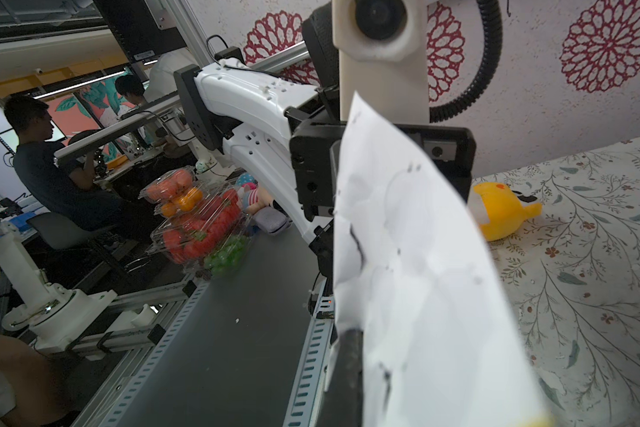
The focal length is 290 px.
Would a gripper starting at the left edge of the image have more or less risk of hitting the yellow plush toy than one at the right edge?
less
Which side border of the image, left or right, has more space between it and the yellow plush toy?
left
